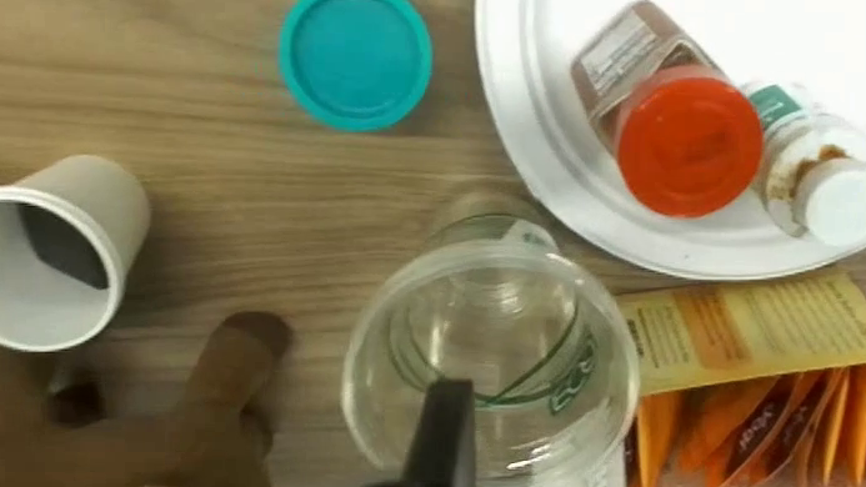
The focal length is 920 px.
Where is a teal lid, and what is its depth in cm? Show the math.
Pixel: (353, 40)
Edges: (279, 54), (431, 54)
Size in the image = 431 - 279 = 152 px
Real size ~ 5.0 cm
Distance from the camera = focal length * real size / size in the image = 920 * 5.0 / 152 = 30.3 cm
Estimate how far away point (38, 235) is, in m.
0.359
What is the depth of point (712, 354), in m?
0.359
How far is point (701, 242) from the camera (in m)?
0.388
